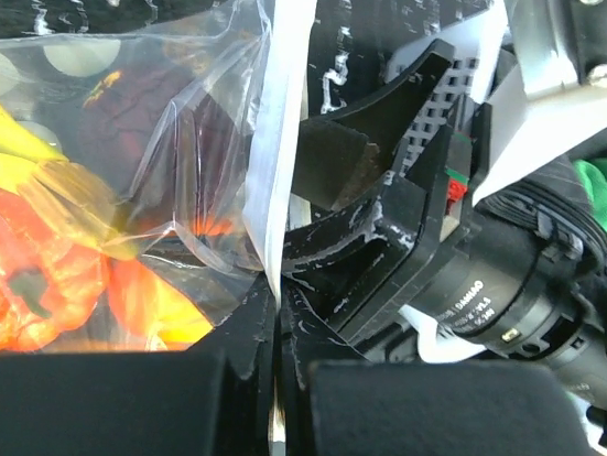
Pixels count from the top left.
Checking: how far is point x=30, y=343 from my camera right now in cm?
approximately 20.4 cm
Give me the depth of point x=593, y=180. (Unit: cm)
approximately 35.7 cm
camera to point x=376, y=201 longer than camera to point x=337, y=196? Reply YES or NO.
NO
